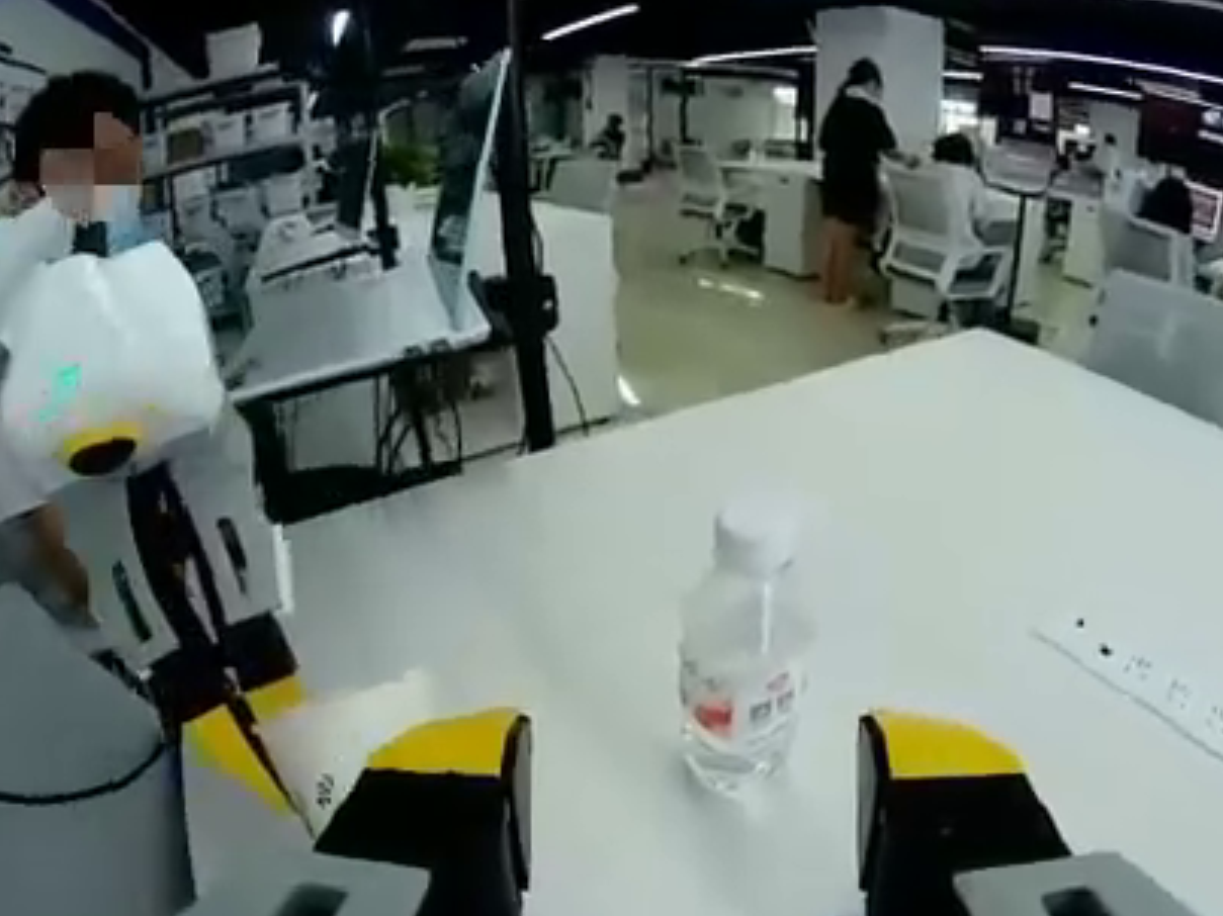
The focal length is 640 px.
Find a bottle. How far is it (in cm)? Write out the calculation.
Position in the image: (745, 650)
Opposite edges: (681, 643), (805, 655)
Span in the image = √((805 - 681)² + (655 - 643)²) = 125 px
Real span ≈ 5.5 cm
Depth = focal length × real span / span in the image = 640 × 5.5 / 125 = 28.2 cm
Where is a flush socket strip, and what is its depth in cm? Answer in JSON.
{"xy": [1194, 711], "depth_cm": 31.3}
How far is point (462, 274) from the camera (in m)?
0.52
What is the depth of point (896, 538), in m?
0.52
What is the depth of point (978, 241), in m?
2.74
